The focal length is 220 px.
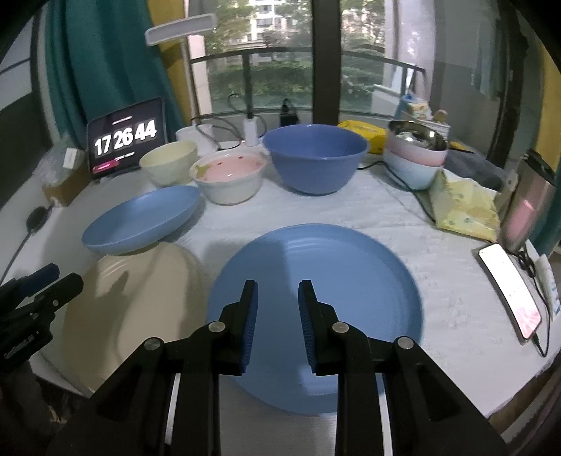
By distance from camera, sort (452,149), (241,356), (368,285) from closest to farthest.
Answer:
(241,356), (368,285), (452,149)

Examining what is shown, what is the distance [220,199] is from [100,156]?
1.400ft

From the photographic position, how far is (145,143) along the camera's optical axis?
43.8 centimetres

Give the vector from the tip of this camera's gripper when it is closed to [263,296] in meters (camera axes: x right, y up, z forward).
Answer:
(-0.014, -0.029, 0.073)

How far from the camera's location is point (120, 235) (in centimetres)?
27.3

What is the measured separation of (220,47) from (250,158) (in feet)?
6.295

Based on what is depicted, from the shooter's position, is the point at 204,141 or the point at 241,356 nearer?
the point at 241,356

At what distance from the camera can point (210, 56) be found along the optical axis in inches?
56.40

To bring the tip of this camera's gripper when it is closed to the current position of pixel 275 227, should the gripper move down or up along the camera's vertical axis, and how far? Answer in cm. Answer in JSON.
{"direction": "up", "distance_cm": 3.9}

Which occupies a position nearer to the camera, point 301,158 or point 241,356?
point 241,356

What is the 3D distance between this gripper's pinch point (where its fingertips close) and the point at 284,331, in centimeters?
7.1

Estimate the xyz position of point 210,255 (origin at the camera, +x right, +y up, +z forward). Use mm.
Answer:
(-81, -31, 252)

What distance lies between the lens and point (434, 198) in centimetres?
27.7

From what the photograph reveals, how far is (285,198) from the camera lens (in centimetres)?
33.3

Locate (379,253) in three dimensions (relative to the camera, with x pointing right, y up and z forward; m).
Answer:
(0.110, -0.026, 0.213)

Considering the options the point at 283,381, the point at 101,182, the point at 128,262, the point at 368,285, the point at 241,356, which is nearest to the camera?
the point at 241,356

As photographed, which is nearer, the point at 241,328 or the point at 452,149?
the point at 241,328

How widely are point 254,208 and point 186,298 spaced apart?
0.164m

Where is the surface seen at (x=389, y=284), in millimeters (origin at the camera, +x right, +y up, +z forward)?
(113, -56, 194)

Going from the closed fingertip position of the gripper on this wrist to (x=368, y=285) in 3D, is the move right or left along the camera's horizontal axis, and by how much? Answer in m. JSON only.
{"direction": "right", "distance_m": 0.091}

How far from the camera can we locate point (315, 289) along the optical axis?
20.6cm

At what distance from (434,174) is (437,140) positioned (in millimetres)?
73

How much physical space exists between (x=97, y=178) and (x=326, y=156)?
567 mm

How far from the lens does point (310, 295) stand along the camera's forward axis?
0.099 metres

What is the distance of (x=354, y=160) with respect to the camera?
0.263 metres

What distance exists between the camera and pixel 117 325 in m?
0.172

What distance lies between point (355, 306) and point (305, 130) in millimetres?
310
